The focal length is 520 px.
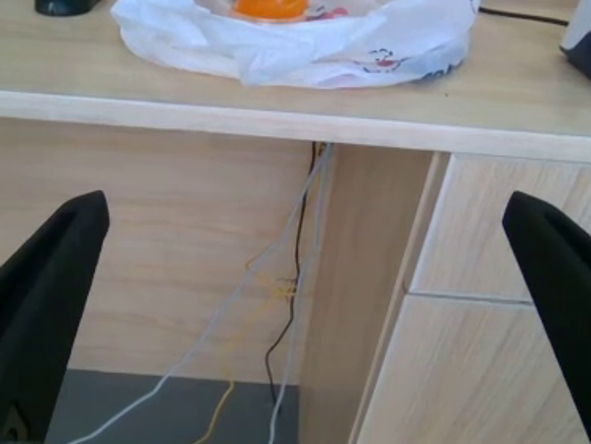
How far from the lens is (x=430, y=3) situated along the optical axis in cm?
36.2

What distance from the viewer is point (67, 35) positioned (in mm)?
424

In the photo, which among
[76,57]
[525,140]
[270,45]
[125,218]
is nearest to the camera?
[270,45]

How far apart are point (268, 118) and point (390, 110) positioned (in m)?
0.085

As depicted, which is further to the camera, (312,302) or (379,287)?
(312,302)

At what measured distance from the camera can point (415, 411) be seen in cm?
53.1

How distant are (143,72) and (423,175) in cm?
22.1

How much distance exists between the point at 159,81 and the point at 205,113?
4.8 centimetres

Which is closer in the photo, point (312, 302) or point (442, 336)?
point (442, 336)

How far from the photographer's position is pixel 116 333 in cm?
114.8

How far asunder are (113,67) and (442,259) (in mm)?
293

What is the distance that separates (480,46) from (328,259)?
44.2 centimetres

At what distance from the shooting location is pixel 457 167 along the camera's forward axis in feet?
1.195

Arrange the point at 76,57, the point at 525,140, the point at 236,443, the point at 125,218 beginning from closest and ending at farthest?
the point at 525,140, the point at 76,57, the point at 125,218, the point at 236,443

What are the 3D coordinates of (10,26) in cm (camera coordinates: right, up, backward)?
(-24.7, 16.9, -43.1)

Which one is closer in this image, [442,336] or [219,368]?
[442,336]

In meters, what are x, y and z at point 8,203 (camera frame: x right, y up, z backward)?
(-0.535, 0.033, -0.929)

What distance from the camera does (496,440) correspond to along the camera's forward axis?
55.8 cm

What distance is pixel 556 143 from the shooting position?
0.348 m

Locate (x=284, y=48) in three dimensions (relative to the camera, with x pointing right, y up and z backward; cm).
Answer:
(-0.8, 10.5, -31.5)

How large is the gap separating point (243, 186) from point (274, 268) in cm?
19.2

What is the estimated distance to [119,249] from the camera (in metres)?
0.991

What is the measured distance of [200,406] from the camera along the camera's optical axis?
1.141 metres
